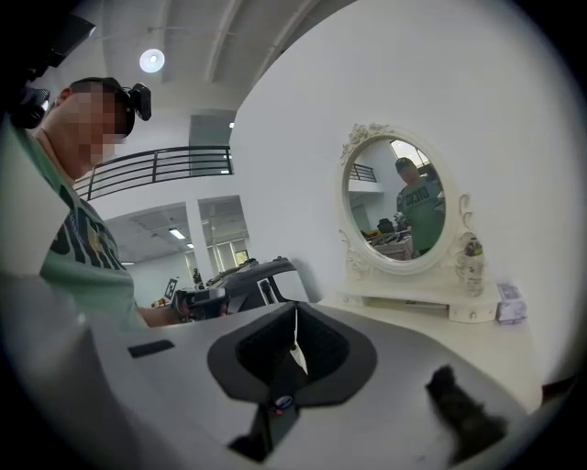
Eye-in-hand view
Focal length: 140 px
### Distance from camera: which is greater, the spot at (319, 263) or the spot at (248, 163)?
The spot at (248, 163) is more distant.

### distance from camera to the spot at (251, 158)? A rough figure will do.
The spot at (251, 158) sits about 6ft away.

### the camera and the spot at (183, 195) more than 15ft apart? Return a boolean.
False

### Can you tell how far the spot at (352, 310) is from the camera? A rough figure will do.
The spot at (352, 310) sits about 2ft away.

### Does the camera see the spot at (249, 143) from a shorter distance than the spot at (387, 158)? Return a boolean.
False

